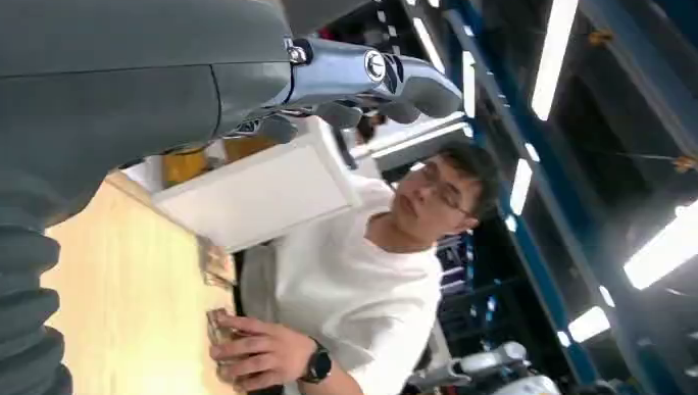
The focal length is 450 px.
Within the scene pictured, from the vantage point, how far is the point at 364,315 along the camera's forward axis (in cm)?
87.2

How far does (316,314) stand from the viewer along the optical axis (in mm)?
892

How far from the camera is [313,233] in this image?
37.49 inches

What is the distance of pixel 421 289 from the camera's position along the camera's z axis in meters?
0.893

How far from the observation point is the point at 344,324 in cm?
87.7

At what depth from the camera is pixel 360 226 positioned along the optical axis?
0.942 meters

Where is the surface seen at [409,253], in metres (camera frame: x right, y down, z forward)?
(0.124, 0.116, 0.907)

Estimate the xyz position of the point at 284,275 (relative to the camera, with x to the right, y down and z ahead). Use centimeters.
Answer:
(-13.5, 16.3, 92.3)

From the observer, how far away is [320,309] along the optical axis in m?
0.890

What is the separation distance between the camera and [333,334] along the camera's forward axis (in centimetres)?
87.8

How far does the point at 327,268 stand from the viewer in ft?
3.018
